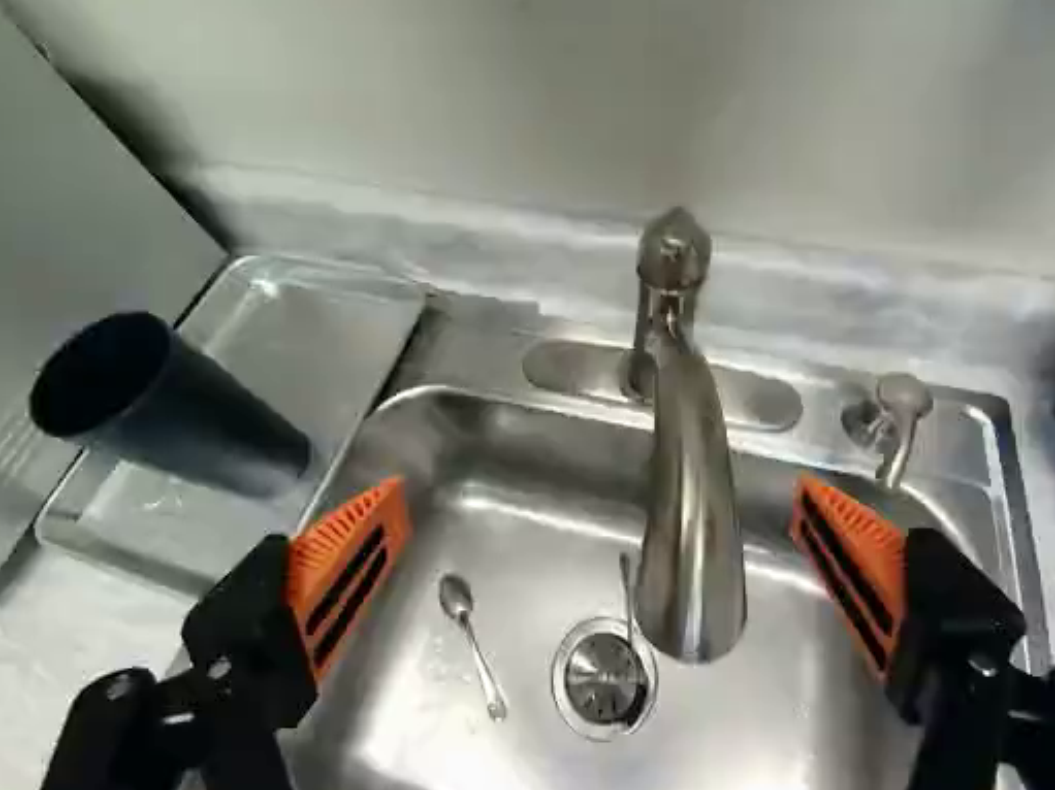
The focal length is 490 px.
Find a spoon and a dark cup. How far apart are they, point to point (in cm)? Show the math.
Spoon: pixel (471, 644), depth ≈ 55.6 cm
Dark cup: pixel (170, 405), depth ≈ 30.4 cm
Offset across the image ≈ 31.1 cm
Depth offset = 55.6 - 30.4 = 25.2 cm
Distance = √(offset across the image² + depth offset²) = √(31.1² + 25.2²) = 40.0 cm
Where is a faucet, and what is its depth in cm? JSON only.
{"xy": [688, 500], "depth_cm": 21.6}
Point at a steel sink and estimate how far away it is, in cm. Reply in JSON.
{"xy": [475, 541], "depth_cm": 60.4}
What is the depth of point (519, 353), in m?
0.50
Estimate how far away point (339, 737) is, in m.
0.49
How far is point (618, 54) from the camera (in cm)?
32.6
